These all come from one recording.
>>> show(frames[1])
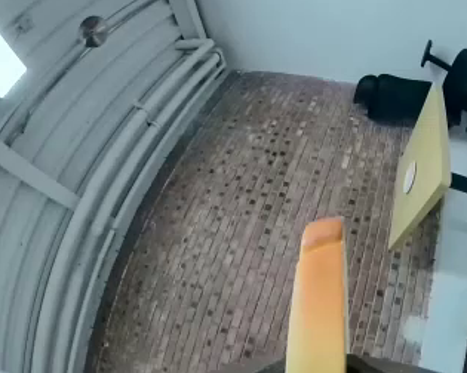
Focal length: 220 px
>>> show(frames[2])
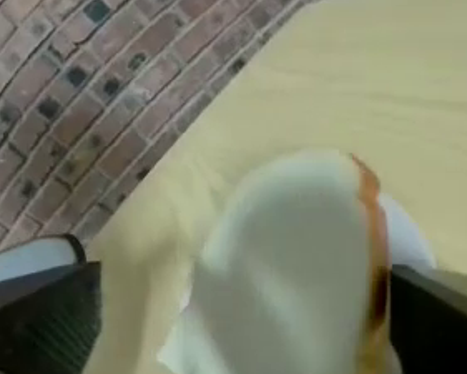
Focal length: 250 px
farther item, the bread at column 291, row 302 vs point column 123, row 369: Point column 123, row 369.
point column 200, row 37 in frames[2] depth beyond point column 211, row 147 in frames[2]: 0.19 meters.
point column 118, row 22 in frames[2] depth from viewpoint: 0.41 meters.
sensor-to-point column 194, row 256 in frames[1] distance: 1.53 meters.
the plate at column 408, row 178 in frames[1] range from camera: 0.84 meters.
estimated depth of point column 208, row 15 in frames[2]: 0.47 meters.
